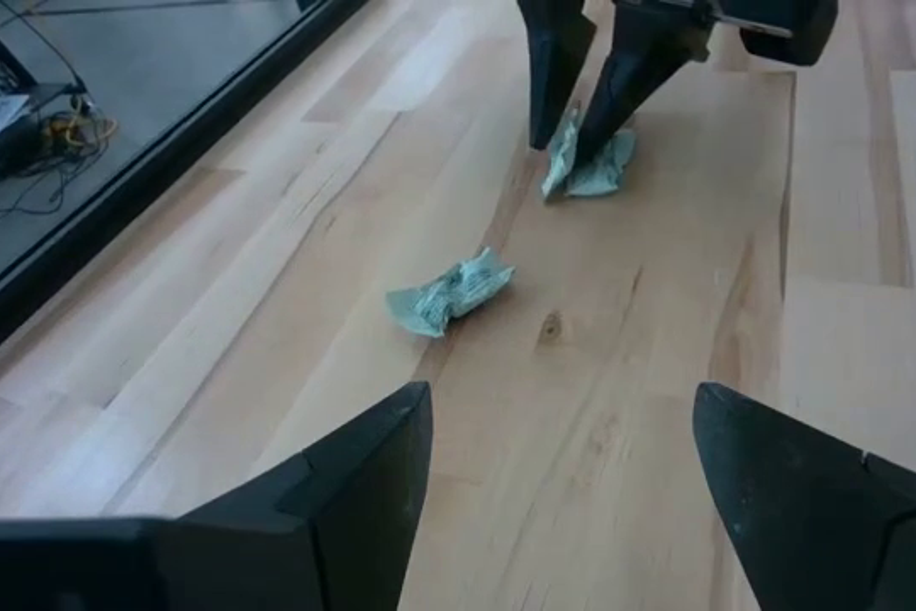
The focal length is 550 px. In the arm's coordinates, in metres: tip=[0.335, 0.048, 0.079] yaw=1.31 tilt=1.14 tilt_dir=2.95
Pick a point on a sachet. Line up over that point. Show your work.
Sachet: pixel (591, 165)
Going straight down, the gripper lands at: (587, 552)
Gap right in the image ≈ 0.018 m
Gap up in the image ≈ 0.177 m
Image right, in the arm's axes = (cos(yaw), sin(yaw)) = (cos(1.31), sin(1.31)) = (0.258, 0.966)
Image up, in the arm's axes = (-sin(yaw), cos(yaw)) = (-0.966, 0.258)
Move = gap right × image right + gap up × image up = 0.018 × (0.258, 0.966) + 0.177 × (-0.966, 0.258) = (-0.166, 0.063) m
Target = tip + move = (0.335, 0.048) + (-0.166, 0.063) = (0.169, 0.111) m
Distance to move = √((-0.166)² + 0.063²) = 0.178 m
Lined up to begin with (within 0.02 m)? 0.178 ≥ 0.02, so no
